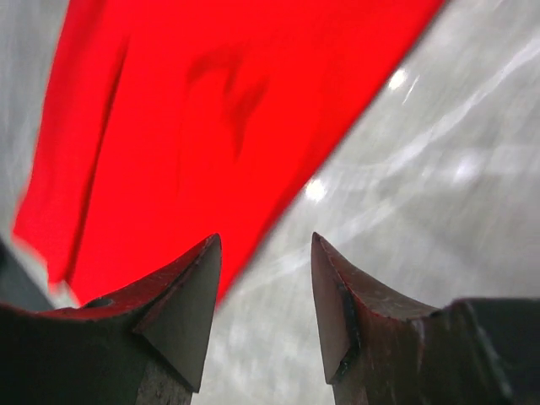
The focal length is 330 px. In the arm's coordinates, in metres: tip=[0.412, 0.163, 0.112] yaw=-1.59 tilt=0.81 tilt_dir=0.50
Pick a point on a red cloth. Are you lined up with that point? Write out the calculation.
Red cloth: at (194, 111)
Going straight down, the gripper lands at: (333, 204)
Error right in the image: about -0.114 m
Error up in the image: about 0.066 m
Image right, in the arm's axes = (cos(yaw), sin(yaw)) = (cos(-1.59), sin(-1.59)) = (-0.019, -1.000)
Image up, in the arm's axes = (-sin(yaw), cos(yaw)) = (1.000, -0.019)
Move = error right * image right + error up * image up = -0.114 * (-0.019, -1.000) + 0.066 * (1.000, -0.019) = (0.068, 0.113) m
Target = tip + move = (0.412, 0.163) + (0.068, 0.113) = (0.480, 0.276) m
Distance to move = sqrt(0.068^2 + 0.113^2) = 0.132 m
Lined up (within 0.02 m)? 0.132 >= 0.02, so no
